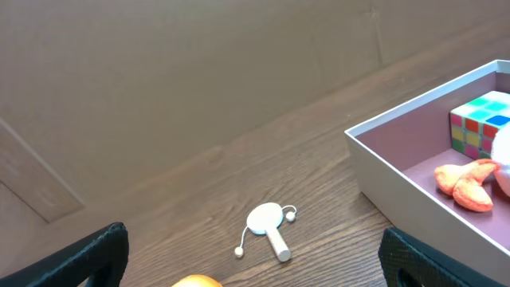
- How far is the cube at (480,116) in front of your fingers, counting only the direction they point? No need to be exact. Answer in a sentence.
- Projected onto the approach axis, the distance from the fingertips to the cube at (480,116) comes to 7 in.
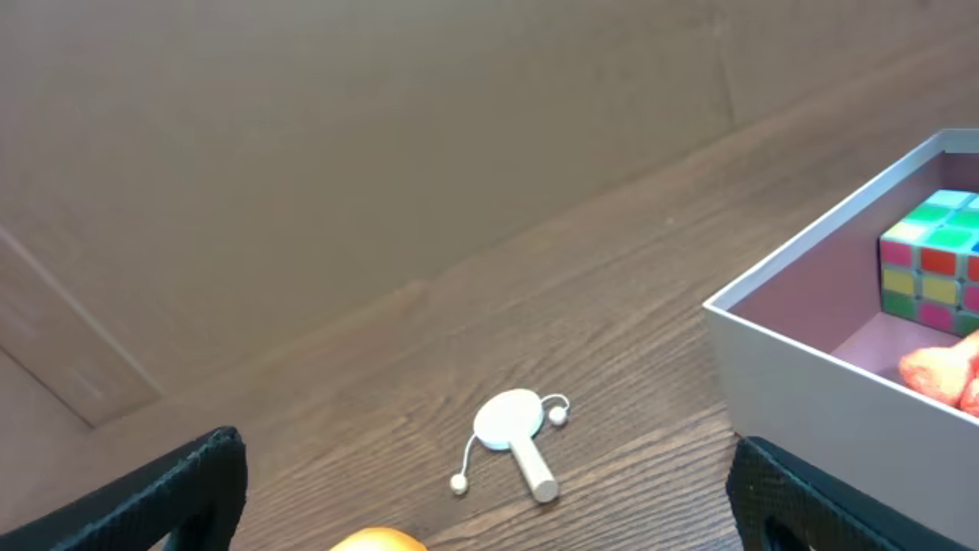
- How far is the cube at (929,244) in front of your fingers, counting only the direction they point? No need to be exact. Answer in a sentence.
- Projected onto the approach axis, the distance from the fingertips to the cube at (929,244) comes to 6 in.
